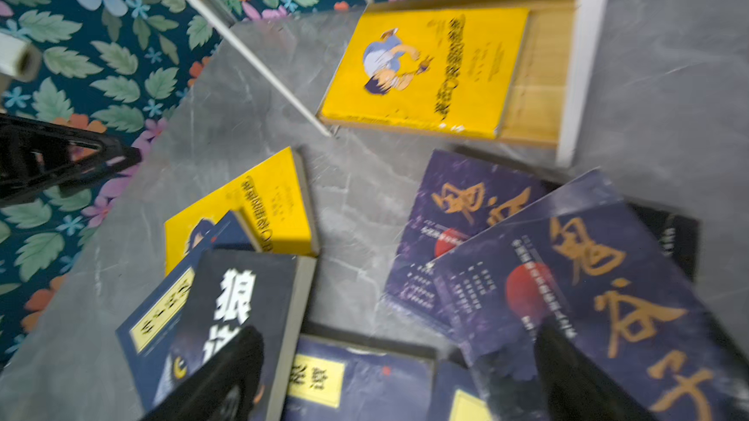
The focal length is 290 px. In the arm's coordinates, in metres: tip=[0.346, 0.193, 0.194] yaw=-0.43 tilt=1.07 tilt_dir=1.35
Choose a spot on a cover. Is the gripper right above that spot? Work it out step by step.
Cover: at (360, 391)
Going straight down, the gripper lands at: (465, 356)
Error right in the picture ≈ -0.092 m
Error up in the picture ≈ -0.021 m
Picture right, in the arm's axes = (cos(yaw), sin(yaw)) = (cos(-0.43), sin(-0.43)) = (0.909, -0.417)
Picture up, in the arm's axes = (-sin(yaw), cos(yaw)) = (0.417, 0.909)
Move = error right × picture right + error up × picture up = -0.092 × (0.909, -0.417) + (-0.021) × (0.417, 0.909) = (-0.092, 0.019) m
Target = tip + move = (0.346, 0.193) + (-0.092, 0.019) = (0.254, 0.212) m
Distance to move = √((-0.092)² + 0.019²) = 0.094 m
Lined up (within 0.02 m)? 0.094 ≥ 0.02, so no
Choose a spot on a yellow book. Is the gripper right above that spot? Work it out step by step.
Yellow book: at (426, 68)
Going straight down, the gripper lands at: (465, 356)
Error right in the picture ≈ -0.001 m
Error up in the picture ≈ 0.251 m
Picture right, in the arm's axes = (cos(yaw), sin(yaw)) = (cos(-0.43), sin(-0.43)) = (0.909, -0.417)
Picture up, in the arm's axes = (-sin(yaw), cos(yaw)) = (0.417, 0.909)
Move = error right × picture right + error up × picture up = -0.001 × (0.909, -0.417) + 0.251 × (0.417, 0.909) = (0.104, 0.229) m
Target = tip + move = (0.346, 0.193) + (0.104, 0.229) = (0.450, 0.422) m
Distance to move = √(0.104² + 0.229²) = 0.252 m
Lined up (within 0.02 m)? 0.252 ≥ 0.02, so no
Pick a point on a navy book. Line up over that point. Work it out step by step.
Navy book: at (472, 192)
Going straight down, the gripper lands at: (465, 356)
Error right in the picture ≈ 0.024 m
Error up in the picture ≈ 0.122 m
Picture right, in the arm's axes = (cos(yaw), sin(yaw)) = (cos(-0.43), sin(-0.43)) = (0.909, -0.417)
Picture up, in the arm's axes = (-sin(yaw), cos(yaw)) = (0.417, 0.909)
Move = error right × picture right + error up × picture up = 0.024 × (0.909, -0.417) + 0.122 × (0.417, 0.909) = (0.073, 0.101) m
Target = tip + move = (0.346, 0.193) + (0.073, 0.101) = (0.419, 0.294) m
Distance to move = √(0.073² + 0.101²) = 0.125 m
Lined up before moving (within 0.02 m)? 0.125 ≥ 0.02, so no
